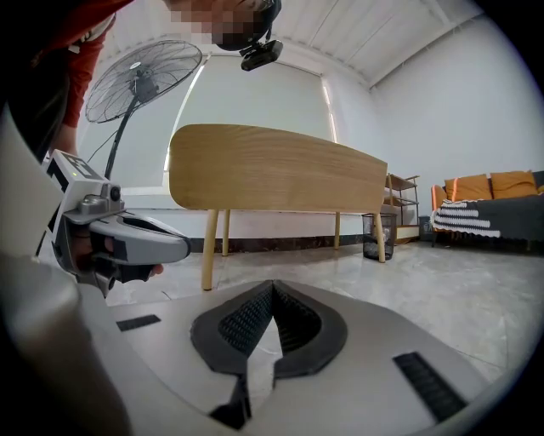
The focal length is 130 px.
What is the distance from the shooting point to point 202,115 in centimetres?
95.6

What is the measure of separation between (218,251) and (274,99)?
1.70 m

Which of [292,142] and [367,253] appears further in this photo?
[367,253]

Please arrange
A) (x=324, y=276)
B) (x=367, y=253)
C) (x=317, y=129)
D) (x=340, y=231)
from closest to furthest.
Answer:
(x=324, y=276), (x=367, y=253), (x=340, y=231), (x=317, y=129)

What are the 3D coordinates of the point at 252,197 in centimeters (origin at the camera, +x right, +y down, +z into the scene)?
(-3.1, -2.8, 17.3)

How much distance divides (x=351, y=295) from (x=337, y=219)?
68.8 centimetres

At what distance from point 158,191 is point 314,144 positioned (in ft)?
4.25

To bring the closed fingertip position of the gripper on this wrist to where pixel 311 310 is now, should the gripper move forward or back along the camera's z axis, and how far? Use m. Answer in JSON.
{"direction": "back", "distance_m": 0.042}

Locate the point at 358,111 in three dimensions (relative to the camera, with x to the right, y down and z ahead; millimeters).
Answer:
(1177, -1506, 1301)

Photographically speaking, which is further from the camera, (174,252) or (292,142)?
(292,142)

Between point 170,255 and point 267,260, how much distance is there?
0.63 meters

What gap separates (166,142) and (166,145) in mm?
30

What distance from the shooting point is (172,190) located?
14.6 centimetres

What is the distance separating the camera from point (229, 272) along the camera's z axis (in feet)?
1.68

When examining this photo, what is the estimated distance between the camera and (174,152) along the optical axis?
0.13m

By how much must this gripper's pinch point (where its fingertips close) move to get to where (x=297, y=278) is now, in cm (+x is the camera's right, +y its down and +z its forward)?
(9.6, 18.3, 36.1)

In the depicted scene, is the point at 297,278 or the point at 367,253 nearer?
the point at 297,278

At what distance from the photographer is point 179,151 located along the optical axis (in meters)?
0.13

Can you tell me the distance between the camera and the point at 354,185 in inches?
8.09

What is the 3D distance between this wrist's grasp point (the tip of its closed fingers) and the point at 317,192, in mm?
147

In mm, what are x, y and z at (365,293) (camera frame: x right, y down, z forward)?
(283, 236, 319)

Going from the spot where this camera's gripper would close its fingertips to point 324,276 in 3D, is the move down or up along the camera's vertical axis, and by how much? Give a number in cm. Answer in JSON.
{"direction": "down", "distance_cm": 18.4}

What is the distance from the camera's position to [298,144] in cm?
16.5

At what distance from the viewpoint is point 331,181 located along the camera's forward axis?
193 millimetres

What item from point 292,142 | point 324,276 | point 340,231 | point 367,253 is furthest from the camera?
point 340,231

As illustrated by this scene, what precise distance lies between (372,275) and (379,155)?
176.4 centimetres

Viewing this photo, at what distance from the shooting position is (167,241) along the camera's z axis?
110 mm
